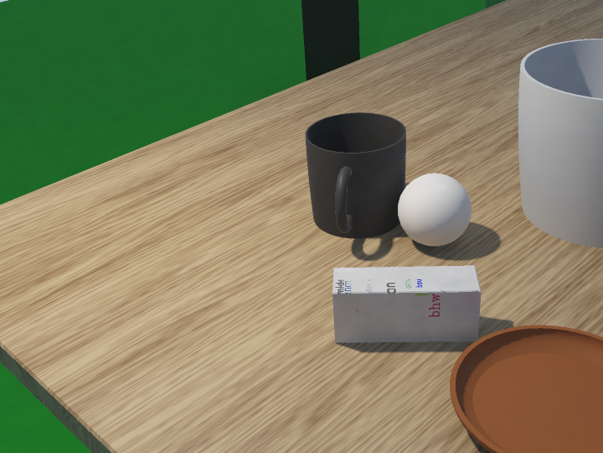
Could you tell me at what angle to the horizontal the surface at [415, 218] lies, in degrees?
78 degrees.
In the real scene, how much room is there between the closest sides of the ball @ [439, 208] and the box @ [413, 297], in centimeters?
8.1cm.
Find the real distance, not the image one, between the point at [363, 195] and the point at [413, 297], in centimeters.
15.8cm.
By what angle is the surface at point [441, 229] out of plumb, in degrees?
3 degrees.
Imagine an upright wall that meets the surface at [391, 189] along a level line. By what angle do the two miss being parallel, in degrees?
2 degrees.
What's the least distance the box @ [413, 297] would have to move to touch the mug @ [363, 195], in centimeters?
8.3cm.
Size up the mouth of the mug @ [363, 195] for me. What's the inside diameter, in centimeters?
9.2cm.
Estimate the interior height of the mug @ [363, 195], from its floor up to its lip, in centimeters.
8.5cm.
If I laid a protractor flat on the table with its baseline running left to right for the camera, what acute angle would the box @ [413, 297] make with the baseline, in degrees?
4 degrees.
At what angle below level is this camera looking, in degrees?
31 degrees.
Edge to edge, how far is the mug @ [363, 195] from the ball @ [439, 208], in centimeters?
0.8cm.
